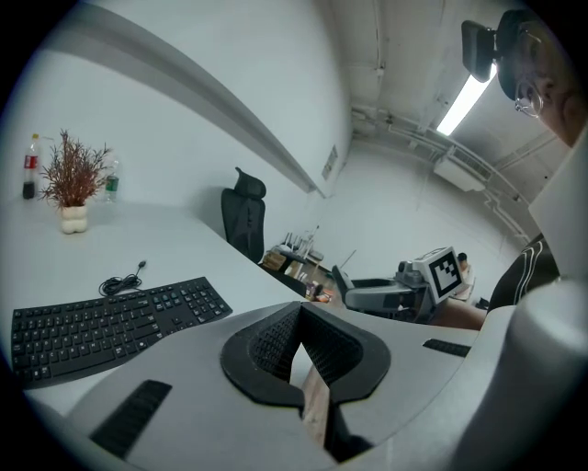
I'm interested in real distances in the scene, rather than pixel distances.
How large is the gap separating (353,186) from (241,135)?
8.053ft

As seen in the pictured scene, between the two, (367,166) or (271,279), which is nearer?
(271,279)

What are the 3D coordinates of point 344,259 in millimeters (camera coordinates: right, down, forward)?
(984, 528, 2796)

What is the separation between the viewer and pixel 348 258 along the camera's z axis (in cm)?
276.7

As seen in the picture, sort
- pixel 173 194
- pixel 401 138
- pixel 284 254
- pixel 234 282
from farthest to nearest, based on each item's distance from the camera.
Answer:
pixel 401 138 → pixel 284 254 → pixel 173 194 → pixel 234 282

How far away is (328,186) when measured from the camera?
2580 mm

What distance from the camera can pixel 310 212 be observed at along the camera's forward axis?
2.70 m

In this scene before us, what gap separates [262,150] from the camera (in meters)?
1.10

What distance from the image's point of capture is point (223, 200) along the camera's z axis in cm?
68.3

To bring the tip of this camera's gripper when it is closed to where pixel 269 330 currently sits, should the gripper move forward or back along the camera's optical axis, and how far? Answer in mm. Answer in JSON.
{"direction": "back", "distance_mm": 41}

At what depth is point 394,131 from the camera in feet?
6.09

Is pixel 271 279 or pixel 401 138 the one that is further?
pixel 401 138

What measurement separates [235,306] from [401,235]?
3.03 m

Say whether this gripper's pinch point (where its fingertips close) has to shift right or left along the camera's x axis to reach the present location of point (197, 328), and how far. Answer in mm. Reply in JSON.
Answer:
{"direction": "left", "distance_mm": 63}

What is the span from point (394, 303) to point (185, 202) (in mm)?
1091

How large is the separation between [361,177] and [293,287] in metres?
2.67

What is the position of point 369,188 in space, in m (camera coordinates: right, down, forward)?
(1.479, -0.961, 2.598)

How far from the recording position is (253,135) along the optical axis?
0.94 m

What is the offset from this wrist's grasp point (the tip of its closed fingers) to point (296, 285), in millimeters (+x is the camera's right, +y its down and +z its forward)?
(-21, 357, 969)

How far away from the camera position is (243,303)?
0.33 m

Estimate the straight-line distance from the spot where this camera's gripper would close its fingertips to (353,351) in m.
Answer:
0.06

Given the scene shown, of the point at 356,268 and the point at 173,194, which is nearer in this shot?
the point at 173,194

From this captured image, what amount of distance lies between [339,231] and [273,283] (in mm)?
2559

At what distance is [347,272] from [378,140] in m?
2.92

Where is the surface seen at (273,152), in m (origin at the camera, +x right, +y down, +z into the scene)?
(-0.237, -0.796, 1.212)

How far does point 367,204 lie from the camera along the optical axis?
2.62 metres

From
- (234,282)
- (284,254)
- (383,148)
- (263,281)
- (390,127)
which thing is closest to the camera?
(234,282)
